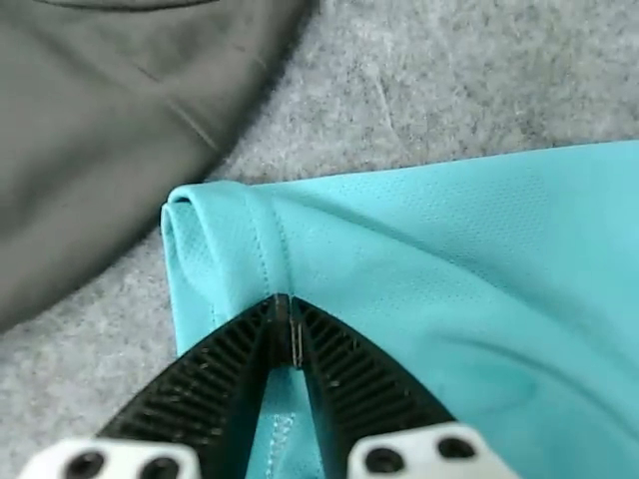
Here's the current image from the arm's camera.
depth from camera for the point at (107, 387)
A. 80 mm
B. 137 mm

B. 137 mm

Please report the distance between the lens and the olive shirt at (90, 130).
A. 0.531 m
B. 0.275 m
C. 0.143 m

C. 0.143 m

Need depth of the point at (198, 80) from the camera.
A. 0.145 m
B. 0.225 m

A. 0.145 m

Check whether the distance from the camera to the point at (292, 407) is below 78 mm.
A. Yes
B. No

B. No

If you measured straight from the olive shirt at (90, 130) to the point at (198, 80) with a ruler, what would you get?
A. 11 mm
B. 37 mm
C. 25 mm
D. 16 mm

B. 37 mm

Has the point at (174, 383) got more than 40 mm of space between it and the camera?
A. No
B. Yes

B. Yes

